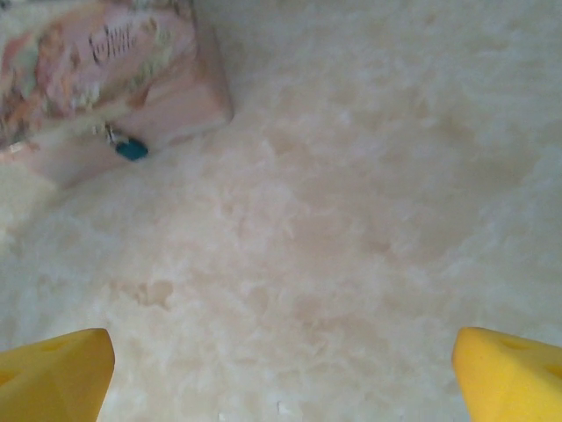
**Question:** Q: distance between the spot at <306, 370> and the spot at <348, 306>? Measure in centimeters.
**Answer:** 6.1 cm

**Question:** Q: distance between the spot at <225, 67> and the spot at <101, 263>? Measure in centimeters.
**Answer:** 27.1 cm

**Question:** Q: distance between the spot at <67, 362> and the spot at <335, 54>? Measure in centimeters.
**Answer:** 39.3 cm

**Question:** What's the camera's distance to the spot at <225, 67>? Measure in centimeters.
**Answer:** 42.5 cm

